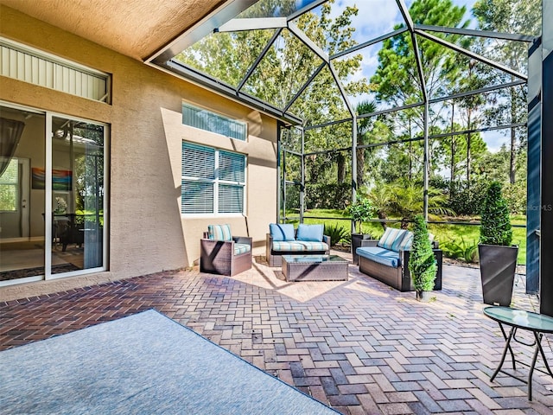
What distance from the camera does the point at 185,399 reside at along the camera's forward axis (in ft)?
6.23

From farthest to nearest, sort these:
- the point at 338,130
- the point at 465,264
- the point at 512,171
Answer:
the point at 338,130 → the point at 512,171 → the point at 465,264

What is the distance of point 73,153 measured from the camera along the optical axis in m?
4.35

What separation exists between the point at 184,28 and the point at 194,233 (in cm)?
391

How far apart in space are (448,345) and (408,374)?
0.82m

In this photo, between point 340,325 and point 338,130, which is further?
point 338,130

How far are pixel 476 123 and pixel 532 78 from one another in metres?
6.04

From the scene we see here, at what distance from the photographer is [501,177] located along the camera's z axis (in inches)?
347

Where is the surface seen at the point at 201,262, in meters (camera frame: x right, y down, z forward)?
(-1.54, 1.13, 5.40)

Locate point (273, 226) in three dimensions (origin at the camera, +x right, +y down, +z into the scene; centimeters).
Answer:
(-7, 46, 641)

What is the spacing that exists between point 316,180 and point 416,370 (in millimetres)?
8437

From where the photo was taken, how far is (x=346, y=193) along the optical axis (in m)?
9.62

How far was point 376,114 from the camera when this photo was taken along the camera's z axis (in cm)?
734

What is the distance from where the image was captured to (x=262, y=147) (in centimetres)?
776

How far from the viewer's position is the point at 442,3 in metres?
8.27

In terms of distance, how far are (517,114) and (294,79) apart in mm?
7782

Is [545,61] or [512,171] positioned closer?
[545,61]

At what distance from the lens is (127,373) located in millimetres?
2195

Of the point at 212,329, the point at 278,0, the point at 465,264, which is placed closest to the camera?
the point at 212,329

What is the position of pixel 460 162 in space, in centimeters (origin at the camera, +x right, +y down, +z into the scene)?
(670, -162, 953)

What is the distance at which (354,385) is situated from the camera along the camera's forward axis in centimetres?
204

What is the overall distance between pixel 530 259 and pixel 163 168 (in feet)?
22.6
